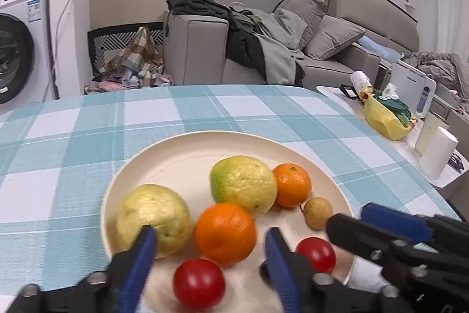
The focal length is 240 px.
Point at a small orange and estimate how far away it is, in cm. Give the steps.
Position in the image: (224, 234)
Opposite edges: (198, 217), (253, 249)
Apparent size = sqrt((253 - 198)**2 + (249 - 217)**2) = 64 px
Physical size ~ 4.0 cm
Depth = focal length * physical size / apparent size = 240 * 4.0 / 64 = 15.0 cm
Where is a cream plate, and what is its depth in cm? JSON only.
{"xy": [181, 162], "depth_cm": 23.4}
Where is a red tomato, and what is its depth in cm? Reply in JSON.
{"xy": [198, 279], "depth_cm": 12.1}
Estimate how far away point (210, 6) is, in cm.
91.5
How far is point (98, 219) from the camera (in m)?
0.18
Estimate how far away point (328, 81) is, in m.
1.20
